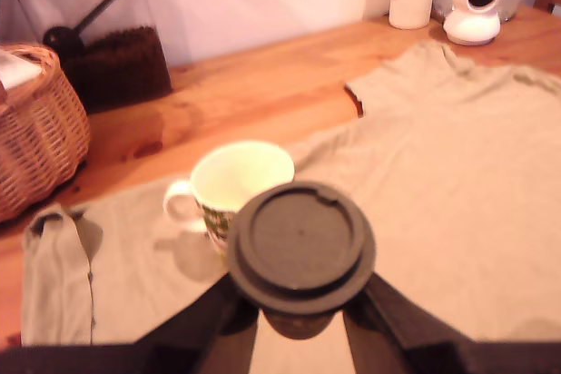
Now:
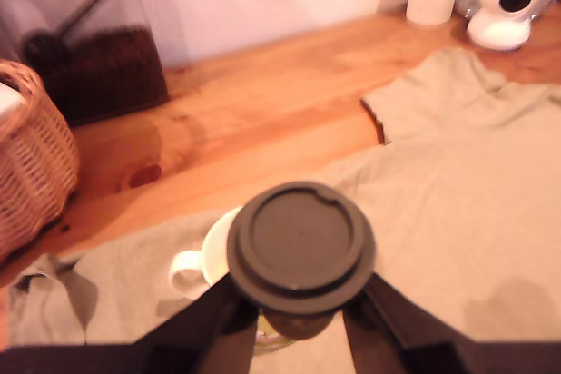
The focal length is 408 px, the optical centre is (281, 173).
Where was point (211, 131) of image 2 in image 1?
[209, 113]
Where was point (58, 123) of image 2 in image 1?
[73, 98]
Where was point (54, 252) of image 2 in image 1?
[66, 204]
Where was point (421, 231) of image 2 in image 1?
[391, 181]
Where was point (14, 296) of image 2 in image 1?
[30, 237]
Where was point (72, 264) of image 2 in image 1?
[81, 212]
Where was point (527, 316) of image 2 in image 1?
[482, 242]
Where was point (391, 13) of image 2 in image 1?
[376, 19]
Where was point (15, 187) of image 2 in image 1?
[35, 143]
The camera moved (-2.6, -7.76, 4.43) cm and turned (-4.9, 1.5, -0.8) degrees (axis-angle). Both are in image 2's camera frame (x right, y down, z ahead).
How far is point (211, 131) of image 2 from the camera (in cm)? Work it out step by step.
In image 1: (209, 113)
Lens distortion: small
Corrected for the turn = (209, 113) rotated by (4.9, -1.5, 0.8) degrees = (198, 75)
Disparity in y = 75 − 131 = -56 px
Pixels from centre = 75 − 173 = -98 px
Depth = (focal length × move down − pixels from centre × move ahead) ÷ disparity = (408 × (-7.76) − (-98) × 4.43) ÷ (-56) = (-3166.08 − (-434.14)) ÷ (-56) = -2731.94 ÷ (-56) = 48.8 cm
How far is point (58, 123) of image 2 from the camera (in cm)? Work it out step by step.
In image 1: (73, 98)
Lens distortion: small
Corrected for the turn = (73, 98) rotated by (4.9, -1.5, 0.8) degrees = (56, 57)
Disparity in y = 57 − 123 = -66 px
Pixels from centre = 57 − 173 = -116 px
Depth = (focal length × move down − pixels from centre × move ahead) ÷ disparity = (408 × (-7.76) − (-116) × 4.43) ÷ (-66) = (-3166.08 − (-513.88)) ÷ (-66) = -2652.2 ÷ (-66) = 40.2 cm
